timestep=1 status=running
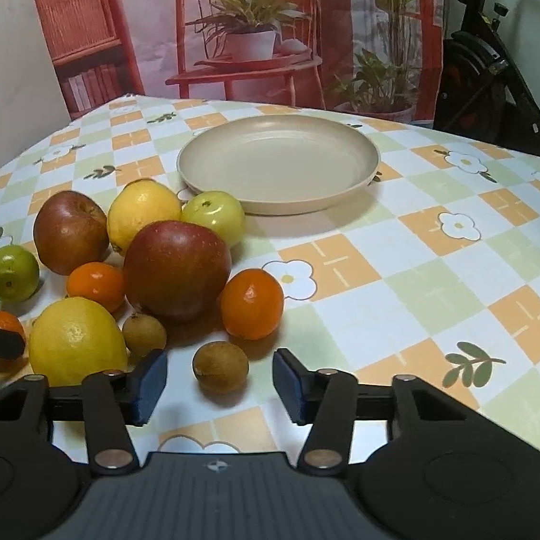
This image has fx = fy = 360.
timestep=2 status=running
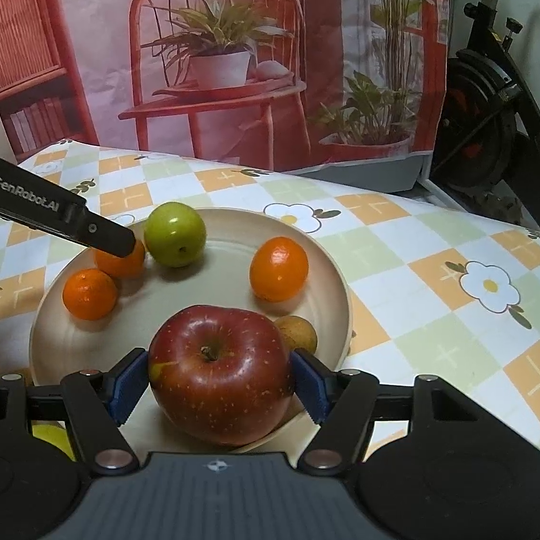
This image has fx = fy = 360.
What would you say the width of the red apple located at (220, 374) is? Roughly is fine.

about 51 mm

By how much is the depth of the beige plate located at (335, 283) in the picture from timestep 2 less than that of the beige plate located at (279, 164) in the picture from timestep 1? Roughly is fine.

141 mm

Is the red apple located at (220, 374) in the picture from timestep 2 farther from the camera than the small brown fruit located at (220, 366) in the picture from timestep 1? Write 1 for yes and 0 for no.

0

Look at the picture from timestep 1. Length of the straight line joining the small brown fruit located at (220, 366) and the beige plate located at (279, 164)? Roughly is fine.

about 243 mm

